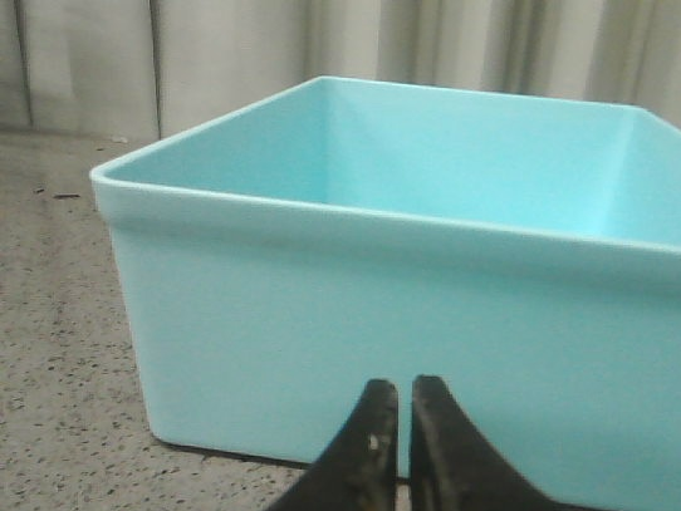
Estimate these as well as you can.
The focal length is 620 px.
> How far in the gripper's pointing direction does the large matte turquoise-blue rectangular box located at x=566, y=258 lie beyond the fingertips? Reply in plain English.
Ignoring sideways offset, the large matte turquoise-blue rectangular box located at x=566, y=258 is ahead of the fingertips along the gripper's axis by 7.0 centimeters.
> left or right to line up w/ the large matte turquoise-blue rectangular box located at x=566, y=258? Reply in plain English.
Measured against the claw, the large matte turquoise-blue rectangular box located at x=566, y=258 lies right.
